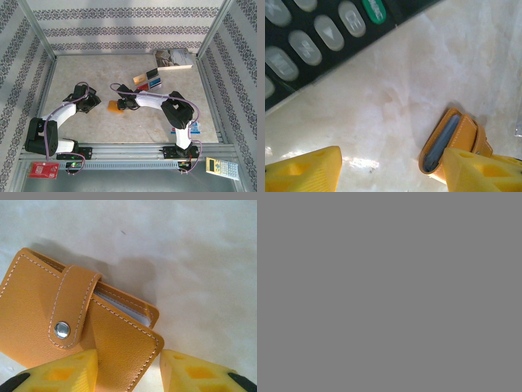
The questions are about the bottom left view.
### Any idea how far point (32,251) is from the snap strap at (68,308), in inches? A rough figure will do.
2 inches

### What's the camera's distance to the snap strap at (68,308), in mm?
89 millimetres

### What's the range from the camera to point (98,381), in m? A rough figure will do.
0.09 metres

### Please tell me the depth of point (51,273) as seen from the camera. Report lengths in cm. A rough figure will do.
9 centimetres

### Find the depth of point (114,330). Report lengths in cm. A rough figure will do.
9 centimetres

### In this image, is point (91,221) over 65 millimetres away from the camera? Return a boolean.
true

